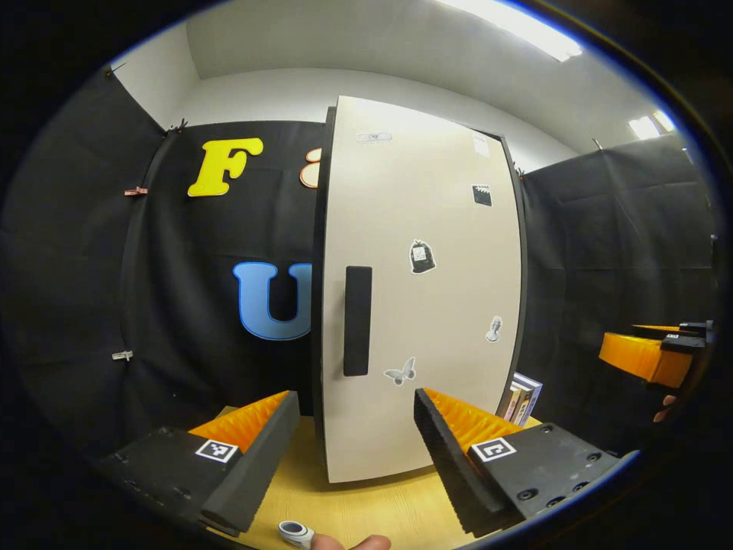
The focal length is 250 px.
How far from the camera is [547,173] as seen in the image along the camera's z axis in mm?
897

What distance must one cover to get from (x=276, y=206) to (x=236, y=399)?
941mm

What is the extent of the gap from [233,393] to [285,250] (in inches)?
28.17

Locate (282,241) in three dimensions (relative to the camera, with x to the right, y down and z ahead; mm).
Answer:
(-327, -152, 904)

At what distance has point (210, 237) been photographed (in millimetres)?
821

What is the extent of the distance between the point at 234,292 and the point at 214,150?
0.756 m

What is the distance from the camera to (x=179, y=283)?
0.757 m

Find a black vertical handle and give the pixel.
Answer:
(358, 321)

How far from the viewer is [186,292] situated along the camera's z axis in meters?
0.771

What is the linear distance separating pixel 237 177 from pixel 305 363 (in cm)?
92.3

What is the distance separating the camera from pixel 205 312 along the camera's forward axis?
79.8cm

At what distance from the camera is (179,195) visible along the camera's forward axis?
76.9cm

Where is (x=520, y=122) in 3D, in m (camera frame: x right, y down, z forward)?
(1.089, -1.204, 1.128)

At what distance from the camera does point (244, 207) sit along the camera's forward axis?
34.27 inches

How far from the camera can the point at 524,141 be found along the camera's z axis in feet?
3.647
